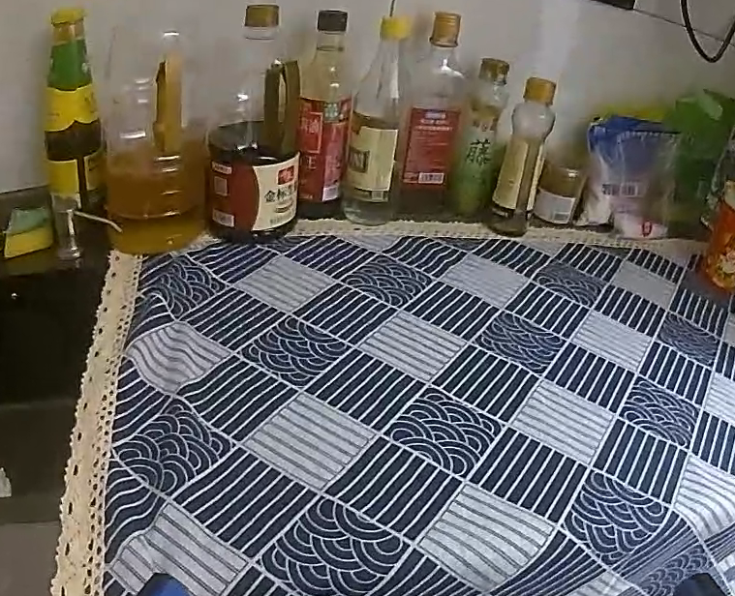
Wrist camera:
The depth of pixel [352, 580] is 34.7 cm.
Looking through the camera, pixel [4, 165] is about 64.7 cm away.
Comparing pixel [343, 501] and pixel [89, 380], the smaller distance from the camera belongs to pixel [343, 501].
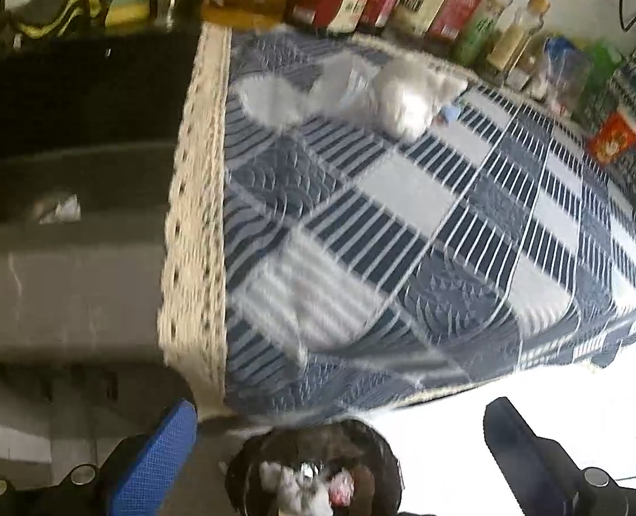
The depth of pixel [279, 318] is 19.7 cm.
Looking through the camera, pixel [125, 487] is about 6.0 cm away.
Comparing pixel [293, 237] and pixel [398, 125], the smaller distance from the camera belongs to pixel [293, 237].
